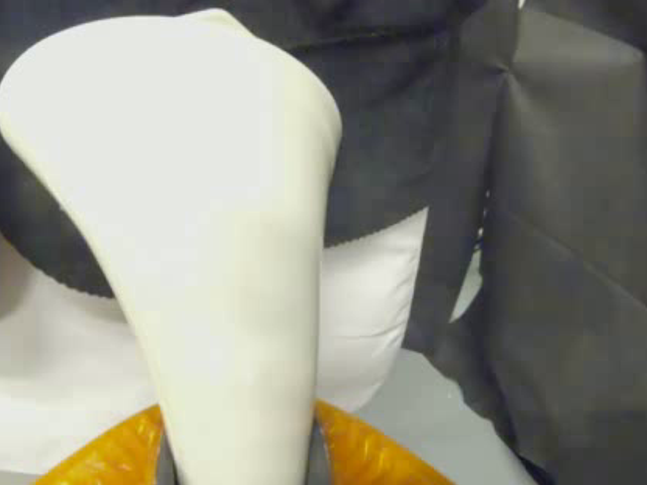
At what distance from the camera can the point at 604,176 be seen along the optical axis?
67.1 centimetres

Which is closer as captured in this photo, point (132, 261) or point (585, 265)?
point (132, 261)

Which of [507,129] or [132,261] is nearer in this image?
[132,261]

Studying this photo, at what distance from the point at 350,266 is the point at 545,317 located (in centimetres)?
79.7

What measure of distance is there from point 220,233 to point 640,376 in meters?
0.89

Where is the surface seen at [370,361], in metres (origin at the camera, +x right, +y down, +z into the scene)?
(0.026, 0.070, 0.251)

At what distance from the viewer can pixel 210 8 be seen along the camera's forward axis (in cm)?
13.3

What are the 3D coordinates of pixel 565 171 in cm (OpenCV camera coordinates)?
(39.1, -11.9, 72.7)

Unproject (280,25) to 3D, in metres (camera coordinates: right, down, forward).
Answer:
(-0.012, -0.079, 0.146)

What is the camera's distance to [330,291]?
21.5 centimetres

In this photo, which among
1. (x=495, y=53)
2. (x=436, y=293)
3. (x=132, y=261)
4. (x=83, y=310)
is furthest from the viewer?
(x=436, y=293)

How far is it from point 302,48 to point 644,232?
701 millimetres

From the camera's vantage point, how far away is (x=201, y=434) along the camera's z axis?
11.0 centimetres

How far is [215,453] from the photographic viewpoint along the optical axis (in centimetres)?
10.8

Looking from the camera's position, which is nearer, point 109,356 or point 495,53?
point 109,356

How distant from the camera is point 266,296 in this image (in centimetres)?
12.1

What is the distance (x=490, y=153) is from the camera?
0.83 m

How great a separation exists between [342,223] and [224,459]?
0.360 feet

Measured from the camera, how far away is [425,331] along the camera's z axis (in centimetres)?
120.6

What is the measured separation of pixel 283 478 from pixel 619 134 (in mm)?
716

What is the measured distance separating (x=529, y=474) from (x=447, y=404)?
1.018 feet

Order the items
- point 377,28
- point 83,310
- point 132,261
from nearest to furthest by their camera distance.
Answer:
point 132,261, point 377,28, point 83,310

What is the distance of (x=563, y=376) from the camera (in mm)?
875
